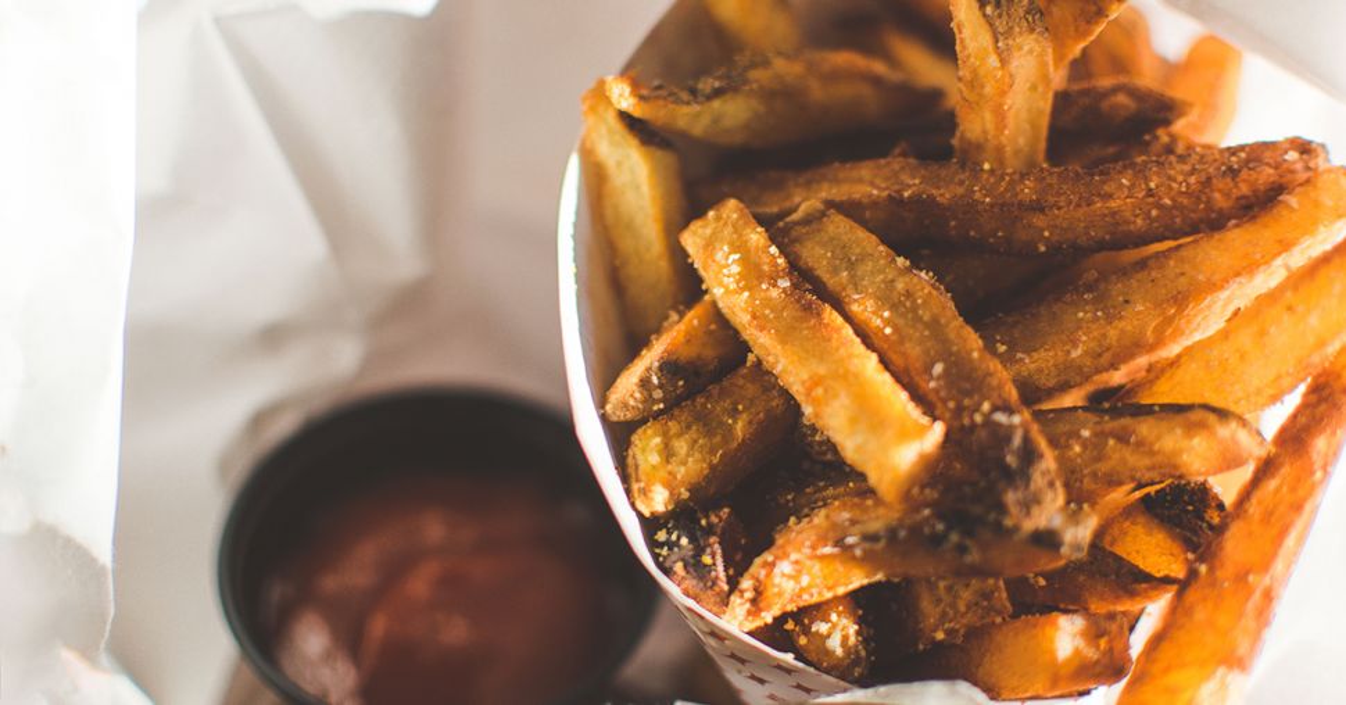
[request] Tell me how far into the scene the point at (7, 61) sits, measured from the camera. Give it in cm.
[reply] Maybe 24.7 cm.
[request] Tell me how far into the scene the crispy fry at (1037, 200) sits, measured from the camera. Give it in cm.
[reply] Maybe 23.6 cm.
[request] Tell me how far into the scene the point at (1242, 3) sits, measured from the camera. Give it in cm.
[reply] Maybe 25.1 cm.
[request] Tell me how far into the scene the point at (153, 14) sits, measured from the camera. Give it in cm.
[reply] Maybe 27.7 cm.
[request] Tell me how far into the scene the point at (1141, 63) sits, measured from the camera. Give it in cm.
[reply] Maybe 29.2 cm.
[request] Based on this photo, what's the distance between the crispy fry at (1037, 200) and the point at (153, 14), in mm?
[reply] My estimate is 143 mm.
